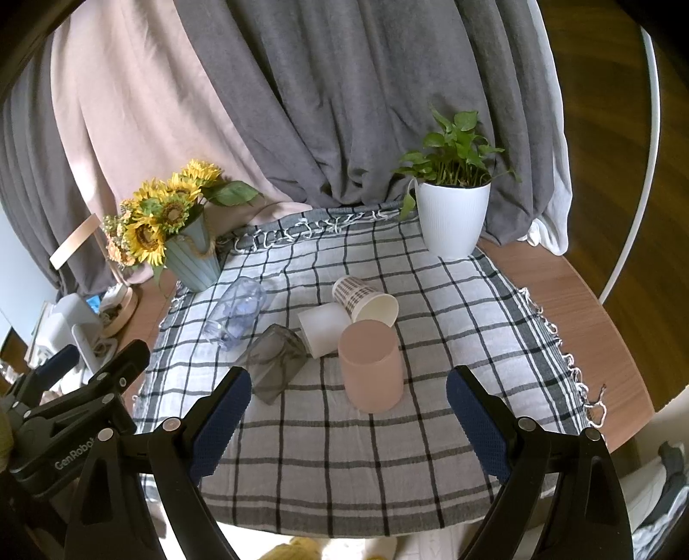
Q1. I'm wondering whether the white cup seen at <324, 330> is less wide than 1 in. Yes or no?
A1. No

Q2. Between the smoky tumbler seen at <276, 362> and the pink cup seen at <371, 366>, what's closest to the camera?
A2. pink cup

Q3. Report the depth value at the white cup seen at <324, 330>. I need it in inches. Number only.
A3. 13.4

